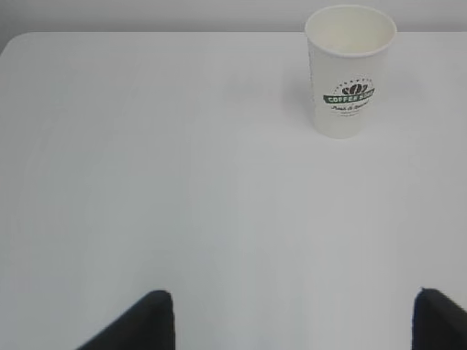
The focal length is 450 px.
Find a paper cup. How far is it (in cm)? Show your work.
Position in the image: (350, 36)
Edge pixels: (310, 60), (379, 80)
Apparent size = √((379 − 310)² + (80 − 60)²) = 72 px
Actual size ≈ 7.5 cm
Depth = focal length × actual size ÷ apparent size = 450 × 7.5 ÷ 72 = 46.9 cm
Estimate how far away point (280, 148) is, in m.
0.51
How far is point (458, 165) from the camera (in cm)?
49.9
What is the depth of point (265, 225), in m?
0.44
